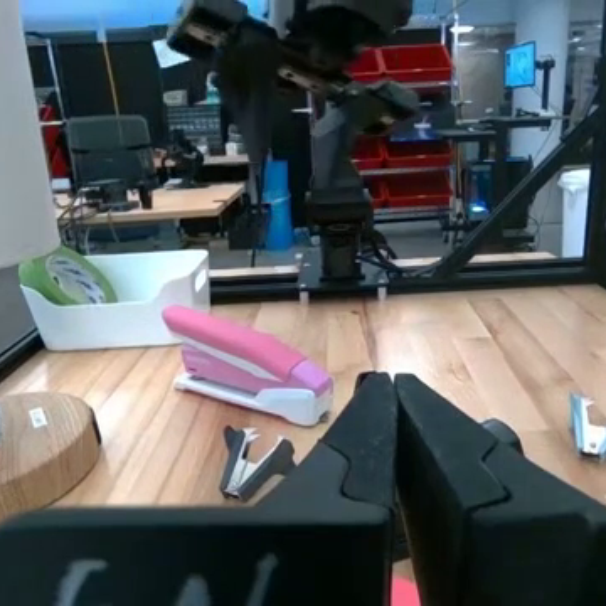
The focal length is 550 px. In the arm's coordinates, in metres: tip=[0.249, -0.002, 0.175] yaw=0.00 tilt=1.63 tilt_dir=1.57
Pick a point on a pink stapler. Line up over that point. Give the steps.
Pink stapler: at (249, 361)
Spot straight below the gripper: below the picture
Offset right in the picture ≈ -0.099 m
Offset up in the picture ≈ 0.336 m
Picture right, in the arm's axes = (cos(yaw), sin(yaw)) = (cos(0.00), sin(0.00)) = (1.000, 0.000)
Picture up, in the arm's axes = (-sin(yaw), cos(yaw)) = (0.000, 1.000)
Move = offset right * picture right + offset up * picture up = -0.099 * (1.000, 0.000) + 0.336 * (0.000, 1.000) = (-0.099, 0.336) m
Goal = tip + move = (0.249, -0.002) + (-0.099, 0.336) = (0.150, 0.334) m
Length of the move = sqrt((-0.099)^2 + 0.336^2) = 0.350 m
Already lined up (within 0.02 m)? 0.350 >= 0.02, so no
